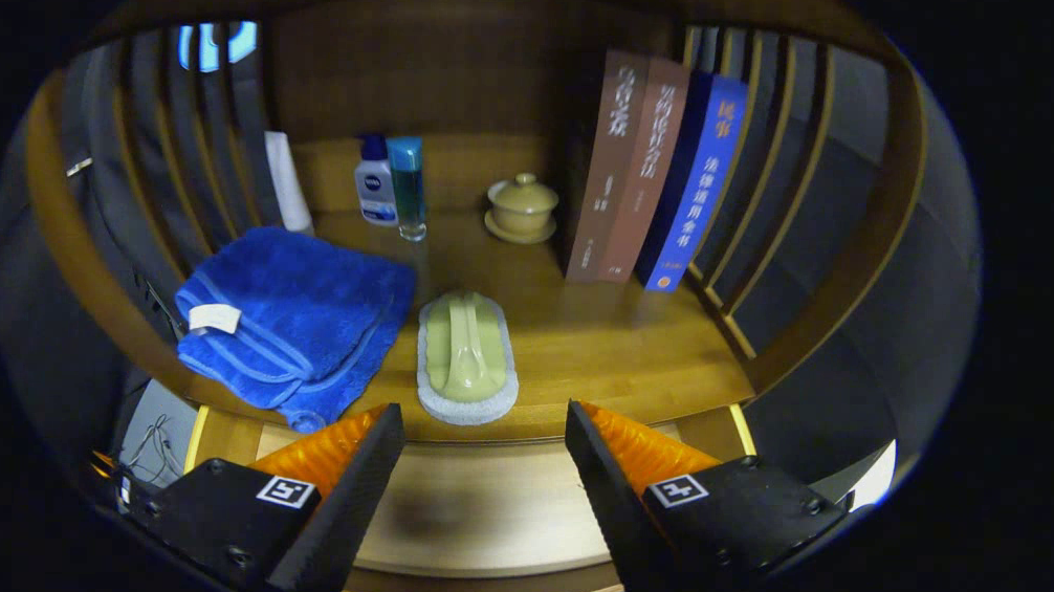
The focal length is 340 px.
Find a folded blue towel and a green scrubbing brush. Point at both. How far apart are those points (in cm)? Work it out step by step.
Folded blue towel: pixel (294, 323), depth ≈ 22.2 cm
Green scrubbing brush: pixel (467, 358), depth ≈ 22.0 cm
Difference in the image plane ≈ 13.1 cm
Depth difference = 22.2 - 22.0 = 0.2 cm
Straight-line distance = sqrt(difference in the image plane^2 + depth difference^2) = sqrt(13.1^2 + 0.2^2) = 13.1 cm
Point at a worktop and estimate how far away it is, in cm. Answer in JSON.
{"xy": [607, 346], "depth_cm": 29.3}
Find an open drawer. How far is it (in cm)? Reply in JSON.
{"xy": [481, 513], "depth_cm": 25.3}
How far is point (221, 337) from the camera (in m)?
0.21
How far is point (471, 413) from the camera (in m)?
0.22
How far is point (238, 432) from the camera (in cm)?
24.3
